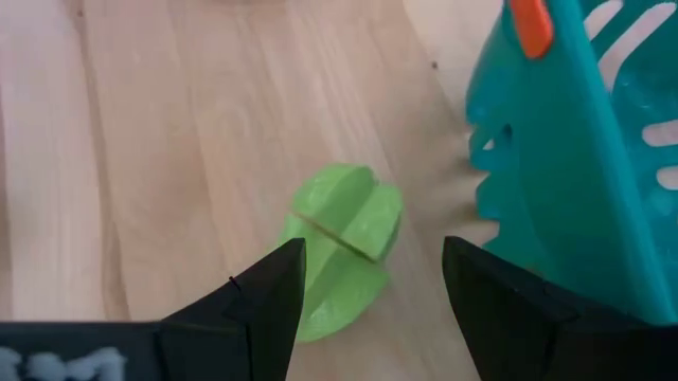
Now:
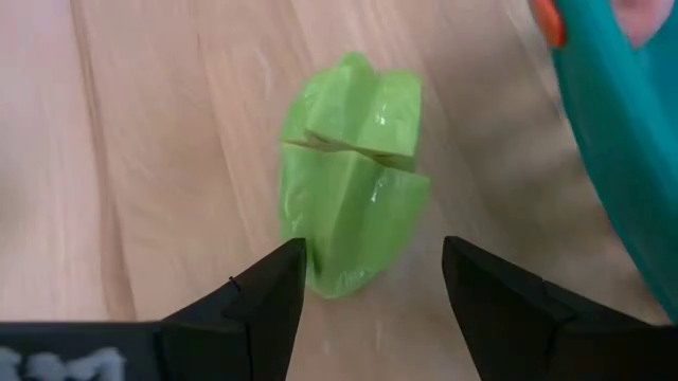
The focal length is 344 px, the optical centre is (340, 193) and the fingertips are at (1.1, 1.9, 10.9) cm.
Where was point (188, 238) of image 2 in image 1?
[175, 259]
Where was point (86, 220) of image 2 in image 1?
[90, 240]
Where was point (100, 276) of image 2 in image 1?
[100, 288]
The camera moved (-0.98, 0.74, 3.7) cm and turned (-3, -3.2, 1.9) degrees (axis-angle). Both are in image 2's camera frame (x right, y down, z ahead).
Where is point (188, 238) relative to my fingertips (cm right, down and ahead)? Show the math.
Same point in image 1: (175, 259)
Lens distortion: small
Corrected for the turn = (175, 259) rotated by (3, 3.2, -1.9) degrees = (201, 244)
Parallax in x = 201 − 188 = 13 px
Pixels from centre = 201 − 340 = -139 px
Depth = (focal length × move right − pixels from centre × move ahead) / parallax = (344 × (-0.98) − (-139) × 3.7) / 13 = (-337.12 − (-514.3)) / 13 = 177.18 / 13 = 13.6 cm
Right of the camera = (x − centre x) × depth / focal length = (188 − 340) × 13.6 / 344 = -6.0 cm
Down from the camera = (y − centre y) × depth / focal length = (238 − 193) × 13.6 / 344 = 1.8 cm
Offset = (right, down, depth) − fingertips = (-6.0, 1.8, 13.6) − (1.1, 1.9, 10.9) = (-7.1, -0.1, 2.7) cm
Between the fingers? no
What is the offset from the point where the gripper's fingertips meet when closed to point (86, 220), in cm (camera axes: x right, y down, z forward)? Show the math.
Same point in image 1: (90, 240)
Lens distortion: small
Corrected for the turn = (90, 240) rotated by (3, 3.2, -1.9) degrees = (121, 228)
Parallax in x = 121 − 86 = 35 px
Pixels from centre = 121 − 340 = -219 px
Depth = (focal length × move right − pixels from centre × move ahead) / parallax = (344 × (-0.98) − (-219) × 3.7) / 35 = (-337.12 − (-810.3)) / 35 = 473.18 / 35 = 13.5 cm
Right of the camera = (x − centre x) × depth / focal length = (86 − 340) × 13.5 / 344 = -10.0 cm
Down from the camera = (y − centre y) × depth / focal length = (220 − 193) × 13.5 / 344 = 1.1 cm
Offset = (right, down, depth) − fingertips = (-10.0, 1.1, 13.5) − (1.1, 1.9, 10.9) = (-11.1, -0.8, 2.6) cm
Between the fingers? no
